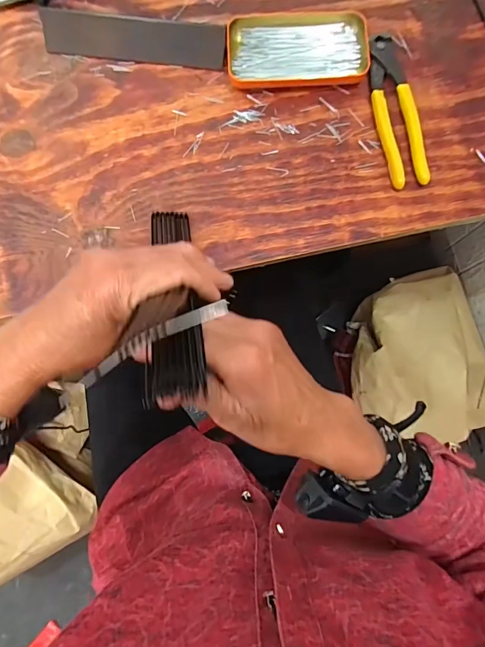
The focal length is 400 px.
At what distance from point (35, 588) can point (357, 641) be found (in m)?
1.226

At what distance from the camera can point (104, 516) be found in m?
0.531

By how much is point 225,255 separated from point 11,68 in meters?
0.321

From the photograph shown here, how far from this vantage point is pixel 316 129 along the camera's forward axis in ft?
1.401

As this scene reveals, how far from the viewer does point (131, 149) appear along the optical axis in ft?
1.391

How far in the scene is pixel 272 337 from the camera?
0.269 meters

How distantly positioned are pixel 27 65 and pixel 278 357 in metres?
0.440

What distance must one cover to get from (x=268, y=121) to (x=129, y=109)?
14.9cm

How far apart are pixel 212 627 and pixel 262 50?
0.515 metres

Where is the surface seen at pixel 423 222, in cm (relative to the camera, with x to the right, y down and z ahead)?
(18.4, -10.2, 40.9)

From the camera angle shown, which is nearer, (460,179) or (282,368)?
(282,368)

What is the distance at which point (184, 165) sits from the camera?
1.377 ft

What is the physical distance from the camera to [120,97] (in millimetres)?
434

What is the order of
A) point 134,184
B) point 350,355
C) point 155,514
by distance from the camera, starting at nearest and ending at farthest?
point 134,184 → point 155,514 → point 350,355

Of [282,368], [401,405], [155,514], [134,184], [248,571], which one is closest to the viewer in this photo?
[282,368]

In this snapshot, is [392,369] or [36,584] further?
[36,584]

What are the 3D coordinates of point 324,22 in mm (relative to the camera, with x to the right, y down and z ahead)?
(92, -335, 450)

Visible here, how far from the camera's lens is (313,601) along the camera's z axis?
24.4 cm

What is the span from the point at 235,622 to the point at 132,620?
0.213ft

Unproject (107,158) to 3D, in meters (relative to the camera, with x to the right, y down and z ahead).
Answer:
(-0.142, -0.172, 0.422)

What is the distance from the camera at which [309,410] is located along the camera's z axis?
266 mm

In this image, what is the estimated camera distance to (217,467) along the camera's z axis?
513 mm

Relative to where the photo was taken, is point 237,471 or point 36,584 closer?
point 237,471
